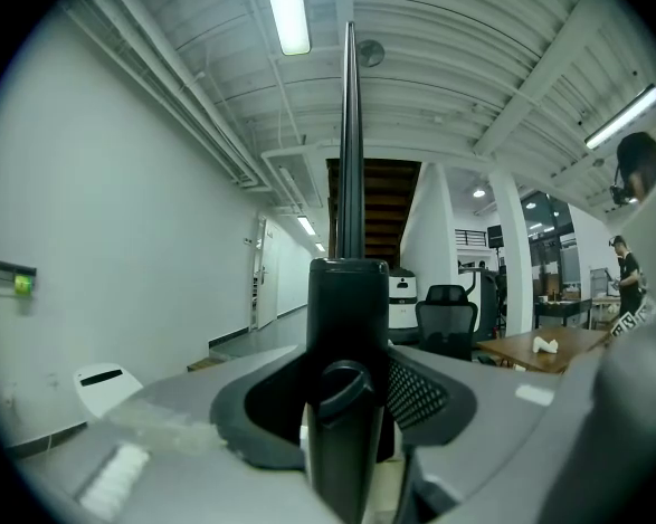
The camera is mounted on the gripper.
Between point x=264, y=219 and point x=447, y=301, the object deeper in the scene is point x=264, y=219.
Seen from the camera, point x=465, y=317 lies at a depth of 1.07 m.
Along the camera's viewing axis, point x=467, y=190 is 2.36 m out.
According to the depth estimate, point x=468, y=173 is 1.97 m from the camera.
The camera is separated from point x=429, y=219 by 1.87 m.
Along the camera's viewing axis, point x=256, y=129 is 1.58 m out.
